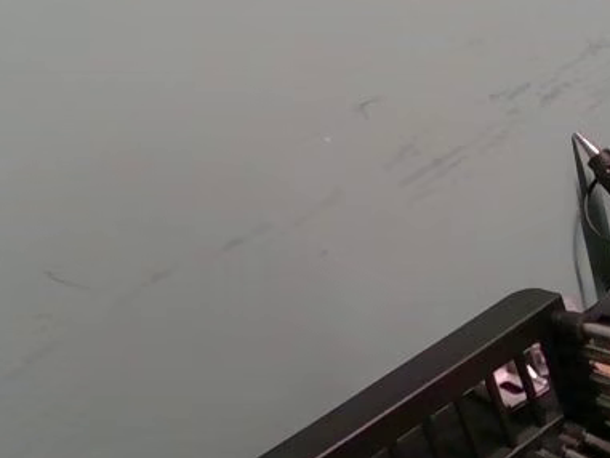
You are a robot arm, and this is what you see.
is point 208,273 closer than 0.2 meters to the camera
Nope.
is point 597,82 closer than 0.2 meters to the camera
Nope.
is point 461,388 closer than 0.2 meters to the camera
Nope.
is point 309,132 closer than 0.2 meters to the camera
Nope.
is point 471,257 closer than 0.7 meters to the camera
Yep.
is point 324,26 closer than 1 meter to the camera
Yep.
